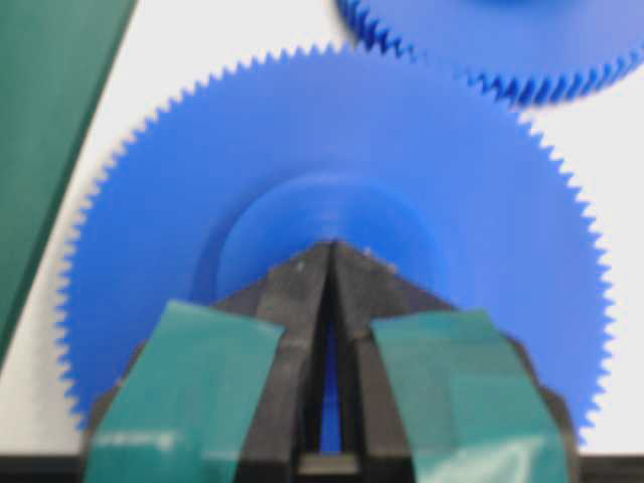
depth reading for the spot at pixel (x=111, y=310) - 16 centimeters
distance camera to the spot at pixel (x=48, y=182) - 16 centimeters
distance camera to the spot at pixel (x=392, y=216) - 16 centimeters
